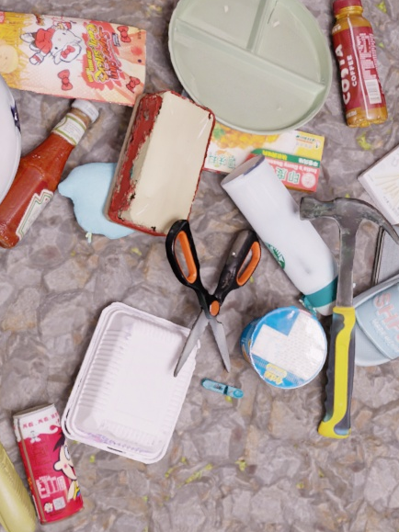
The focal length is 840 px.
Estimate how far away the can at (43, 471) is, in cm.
99.9
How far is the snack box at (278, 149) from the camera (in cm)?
112.4
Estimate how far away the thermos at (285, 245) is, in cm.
109.3
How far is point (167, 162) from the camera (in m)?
0.98
